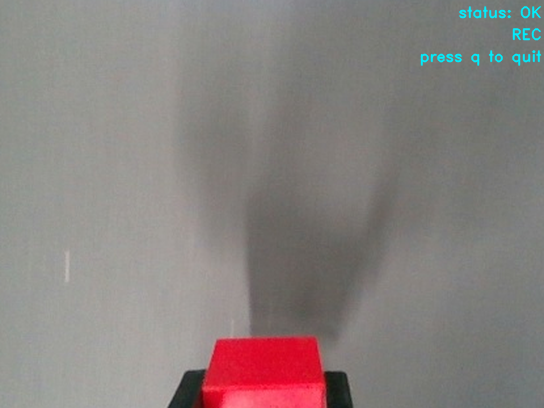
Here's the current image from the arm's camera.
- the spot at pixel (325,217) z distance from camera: 19 cm
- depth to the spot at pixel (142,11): 18 cm
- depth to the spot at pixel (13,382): 20 cm
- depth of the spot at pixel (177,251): 19 cm
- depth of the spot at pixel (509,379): 20 cm
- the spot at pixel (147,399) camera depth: 21 cm
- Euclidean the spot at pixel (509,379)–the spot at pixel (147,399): 15 cm
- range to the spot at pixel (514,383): 20 cm
